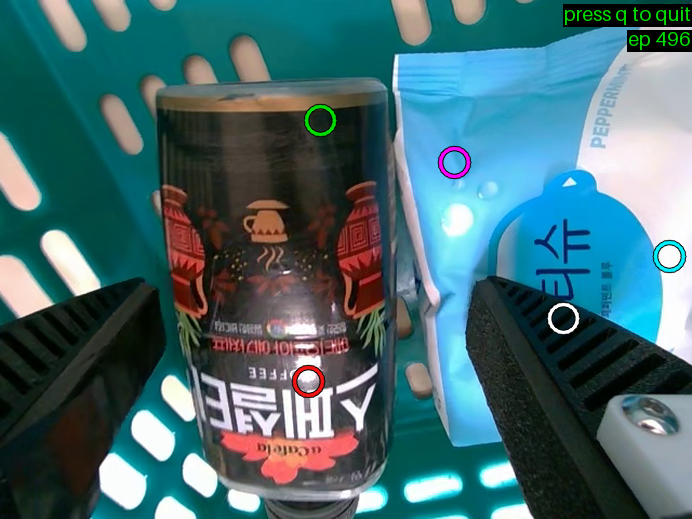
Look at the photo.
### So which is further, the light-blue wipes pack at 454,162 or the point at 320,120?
The light-blue wipes pack at 454,162.

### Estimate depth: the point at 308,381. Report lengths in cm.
11.0 centimeters.

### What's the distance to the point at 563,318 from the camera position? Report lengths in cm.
9.6 centimeters.

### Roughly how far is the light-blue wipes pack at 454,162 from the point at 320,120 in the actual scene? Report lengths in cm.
4.0 centimeters.

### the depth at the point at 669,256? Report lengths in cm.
10.8 centimeters.

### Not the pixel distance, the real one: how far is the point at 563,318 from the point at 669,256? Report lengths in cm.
3.9 centimeters.

